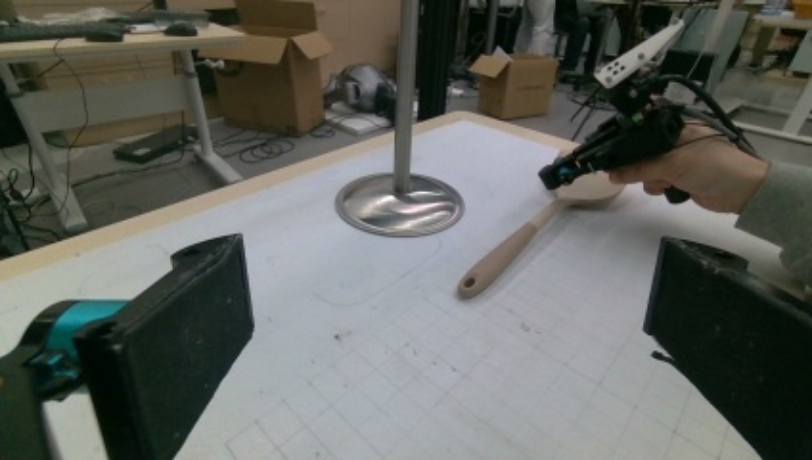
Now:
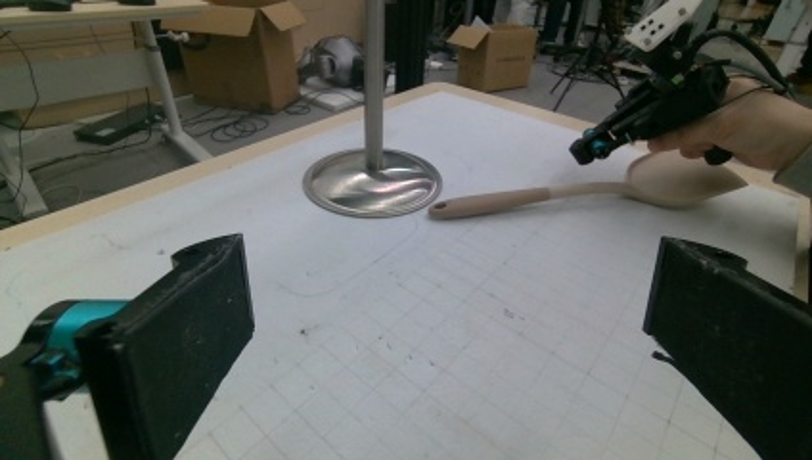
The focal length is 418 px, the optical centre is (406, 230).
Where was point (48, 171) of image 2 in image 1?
[88, 187]
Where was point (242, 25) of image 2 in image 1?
[273, 54]
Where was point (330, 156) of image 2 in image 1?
[360, 179]
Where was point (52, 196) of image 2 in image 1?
[91, 210]
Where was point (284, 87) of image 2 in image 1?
[310, 111]
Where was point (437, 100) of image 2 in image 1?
[459, 128]
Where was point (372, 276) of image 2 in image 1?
[399, 290]
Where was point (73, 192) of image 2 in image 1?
[110, 207]
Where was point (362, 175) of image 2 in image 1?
[390, 197]
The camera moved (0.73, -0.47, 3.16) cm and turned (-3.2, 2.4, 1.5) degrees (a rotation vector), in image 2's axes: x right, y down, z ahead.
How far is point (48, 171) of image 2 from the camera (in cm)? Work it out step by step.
Same point in image 1: (88, 187)
Lens distortion: small
With the camera's turn undone = (88, 187) rotated by (3.2, -2.4, -1.5) degrees = (56, 170)
Disparity in x = 56 - 48 = 8 px, too small to triangulate
Depth ~ 168.4 cm
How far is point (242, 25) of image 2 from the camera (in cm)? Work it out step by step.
Same point in image 1: (273, 54)
Lens distortion: small
With the camera's turn undone = (273, 54) rotated by (3.2, -2.4, -1.5) degrees = (245, 27)
Disparity in x = 245 - 242 = 3 px, too small to triangulate
Depth ~ 200.6 cm
